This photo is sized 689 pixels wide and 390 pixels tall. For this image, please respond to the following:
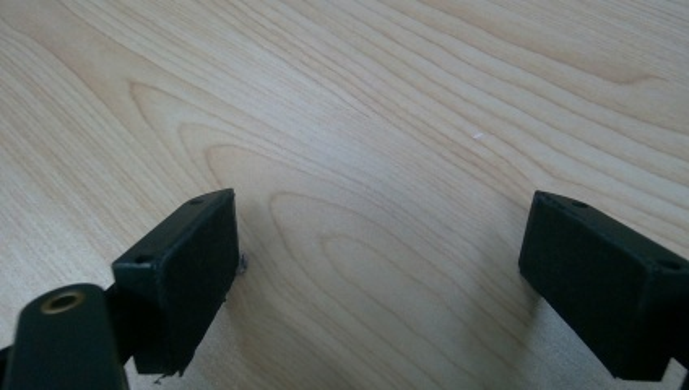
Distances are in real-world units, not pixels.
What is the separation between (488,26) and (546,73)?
1.26 inches

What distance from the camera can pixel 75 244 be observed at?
0.104 meters

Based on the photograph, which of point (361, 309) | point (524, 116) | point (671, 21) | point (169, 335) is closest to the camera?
point (169, 335)

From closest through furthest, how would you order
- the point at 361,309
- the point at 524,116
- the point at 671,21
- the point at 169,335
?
the point at 169,335 → the point at 361,309 → the point at 524,116 → the point at 671,21

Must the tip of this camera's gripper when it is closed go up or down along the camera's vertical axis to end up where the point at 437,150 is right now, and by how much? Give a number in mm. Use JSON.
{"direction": "up", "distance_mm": 21}

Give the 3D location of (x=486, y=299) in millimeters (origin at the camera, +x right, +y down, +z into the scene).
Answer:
(39, 29, 96)

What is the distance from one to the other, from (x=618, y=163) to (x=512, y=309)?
2.57 inches

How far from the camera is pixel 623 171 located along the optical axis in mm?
115

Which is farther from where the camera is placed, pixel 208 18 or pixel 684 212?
pixel 208 18

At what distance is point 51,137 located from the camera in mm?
122

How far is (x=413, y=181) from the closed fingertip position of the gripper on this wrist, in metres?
0.017

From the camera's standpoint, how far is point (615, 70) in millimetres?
136

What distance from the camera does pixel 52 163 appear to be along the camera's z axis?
0.385 ft

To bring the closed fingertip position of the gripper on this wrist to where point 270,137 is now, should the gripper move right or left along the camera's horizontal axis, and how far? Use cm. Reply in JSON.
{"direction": "left", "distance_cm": 3.4}

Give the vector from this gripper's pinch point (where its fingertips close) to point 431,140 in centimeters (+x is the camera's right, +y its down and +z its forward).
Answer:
(2.1, -2.5, 0.8)

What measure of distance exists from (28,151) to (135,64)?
49mm

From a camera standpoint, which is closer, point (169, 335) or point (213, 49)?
point (169, 335)

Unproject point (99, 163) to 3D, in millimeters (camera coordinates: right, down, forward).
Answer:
(-82, -10, 117)

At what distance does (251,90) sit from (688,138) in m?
0.155

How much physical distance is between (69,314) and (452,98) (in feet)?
0.407

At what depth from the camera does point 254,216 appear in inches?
4.26

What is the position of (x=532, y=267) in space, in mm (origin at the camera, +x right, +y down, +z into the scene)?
(47, 18, 87)

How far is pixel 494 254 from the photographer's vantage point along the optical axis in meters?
0.102

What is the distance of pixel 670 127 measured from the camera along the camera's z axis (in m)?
0.123

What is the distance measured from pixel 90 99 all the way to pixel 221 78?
0.049 m

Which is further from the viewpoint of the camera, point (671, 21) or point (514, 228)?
point (671, 21)

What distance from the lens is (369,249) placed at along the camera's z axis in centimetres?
10.3
